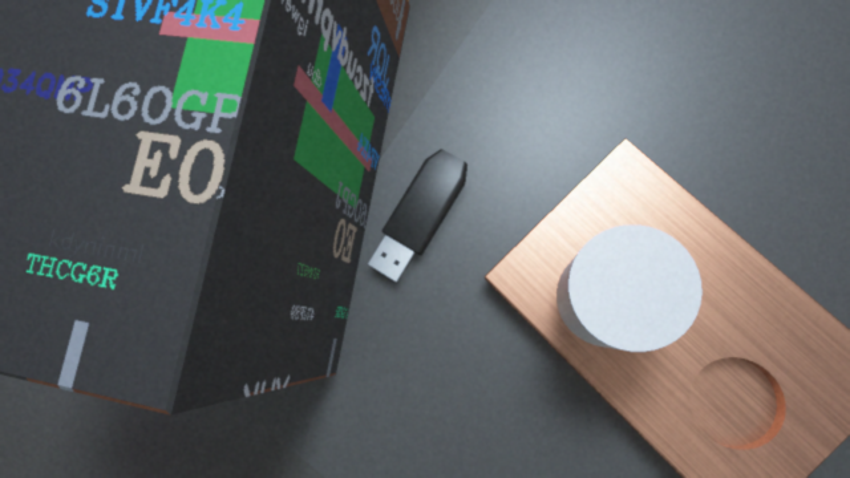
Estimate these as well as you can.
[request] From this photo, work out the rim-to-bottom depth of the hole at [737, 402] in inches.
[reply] 0.2
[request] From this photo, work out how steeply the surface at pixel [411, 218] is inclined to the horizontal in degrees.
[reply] 0
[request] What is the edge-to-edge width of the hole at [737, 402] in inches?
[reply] 1.0
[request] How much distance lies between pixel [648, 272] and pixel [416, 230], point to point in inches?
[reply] 3.1
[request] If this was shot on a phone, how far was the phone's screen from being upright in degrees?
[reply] 77
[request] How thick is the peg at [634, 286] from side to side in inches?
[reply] 1.2
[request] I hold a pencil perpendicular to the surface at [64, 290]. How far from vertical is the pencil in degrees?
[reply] 0
